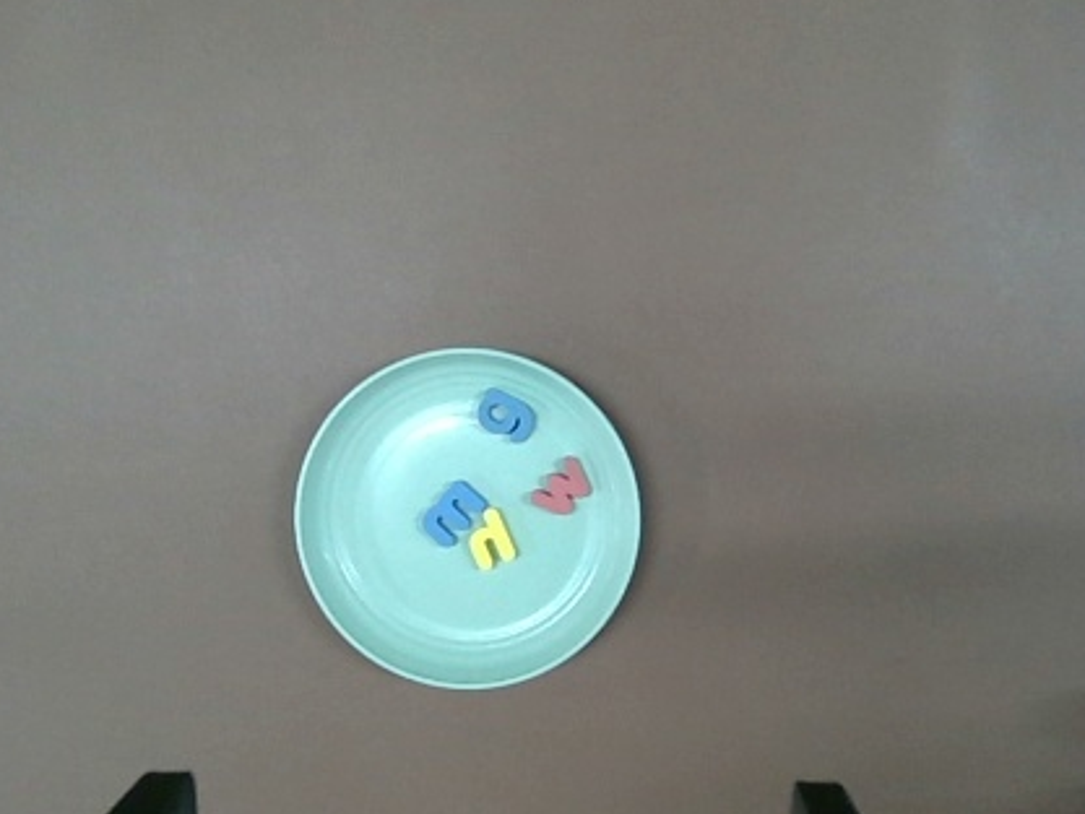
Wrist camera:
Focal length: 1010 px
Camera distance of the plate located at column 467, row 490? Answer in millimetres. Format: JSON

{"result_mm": 599}

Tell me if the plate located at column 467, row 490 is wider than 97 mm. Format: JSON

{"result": true}

